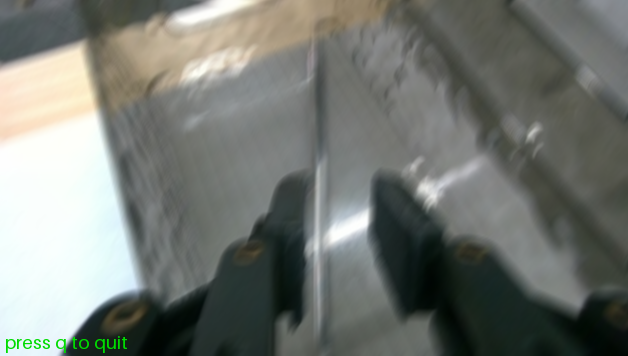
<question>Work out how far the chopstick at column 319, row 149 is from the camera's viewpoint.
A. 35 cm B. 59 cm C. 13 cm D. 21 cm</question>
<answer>D</answer>
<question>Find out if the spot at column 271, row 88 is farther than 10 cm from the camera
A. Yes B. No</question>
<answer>A</answer>
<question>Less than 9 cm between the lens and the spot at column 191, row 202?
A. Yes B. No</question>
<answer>B</answer>
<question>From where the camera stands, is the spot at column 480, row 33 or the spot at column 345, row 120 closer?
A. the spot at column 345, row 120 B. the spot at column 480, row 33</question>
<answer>B</answer>
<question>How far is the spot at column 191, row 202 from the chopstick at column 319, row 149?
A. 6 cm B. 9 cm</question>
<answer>B</answer>
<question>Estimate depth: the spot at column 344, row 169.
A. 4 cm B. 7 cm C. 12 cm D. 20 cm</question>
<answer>D</answer>
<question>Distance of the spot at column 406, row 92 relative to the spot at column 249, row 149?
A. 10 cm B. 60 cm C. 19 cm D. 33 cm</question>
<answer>A</answer>
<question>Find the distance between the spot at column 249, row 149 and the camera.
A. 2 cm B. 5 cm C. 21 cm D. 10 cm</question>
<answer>C</answer>
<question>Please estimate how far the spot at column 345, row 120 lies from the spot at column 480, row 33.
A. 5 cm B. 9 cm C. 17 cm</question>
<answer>B</answer>
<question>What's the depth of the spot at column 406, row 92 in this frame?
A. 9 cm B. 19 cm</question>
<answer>B</answer>
